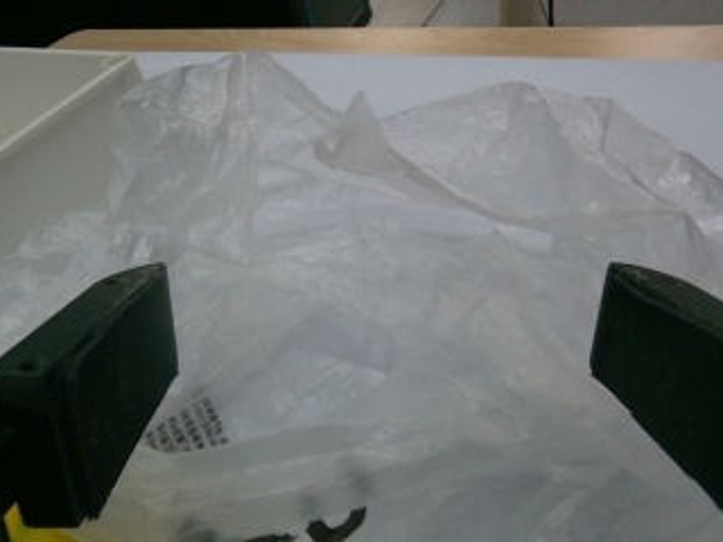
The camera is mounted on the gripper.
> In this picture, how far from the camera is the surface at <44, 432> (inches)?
2.4
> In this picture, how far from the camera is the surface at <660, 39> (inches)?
14.7
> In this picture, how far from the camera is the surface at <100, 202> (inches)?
11.3
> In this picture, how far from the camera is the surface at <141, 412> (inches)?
3.2
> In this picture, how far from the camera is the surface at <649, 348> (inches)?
3.2
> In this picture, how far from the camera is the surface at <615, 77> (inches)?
12.4
